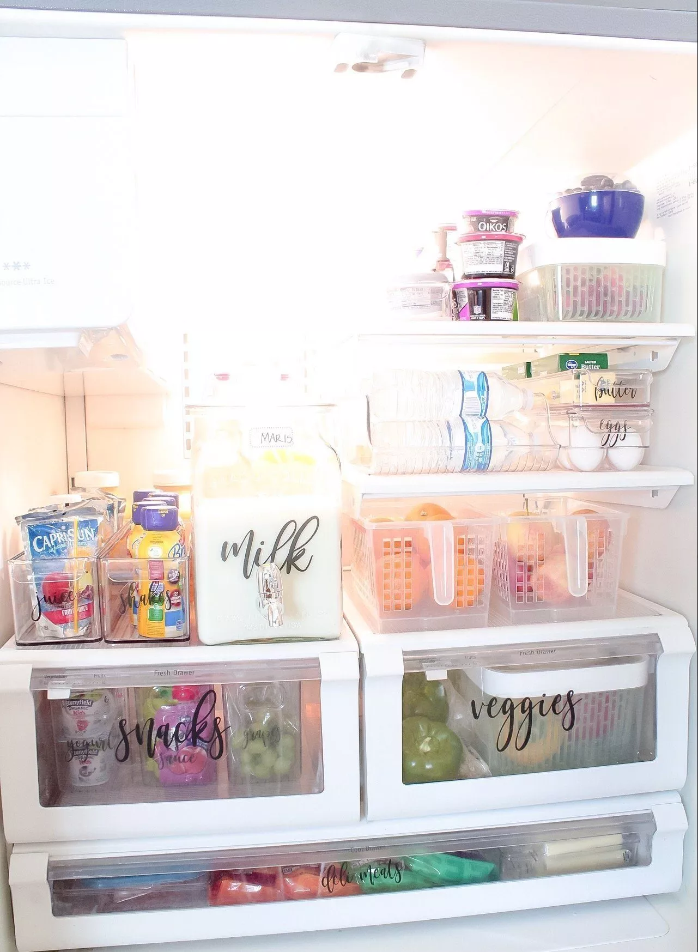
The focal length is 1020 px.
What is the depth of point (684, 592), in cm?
131.0
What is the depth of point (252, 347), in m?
1.60
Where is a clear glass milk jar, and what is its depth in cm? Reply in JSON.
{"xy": [267, 525], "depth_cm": 118.4}
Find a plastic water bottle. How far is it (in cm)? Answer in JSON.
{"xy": [445, 395], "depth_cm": 125.8}
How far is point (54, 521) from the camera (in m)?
1.19
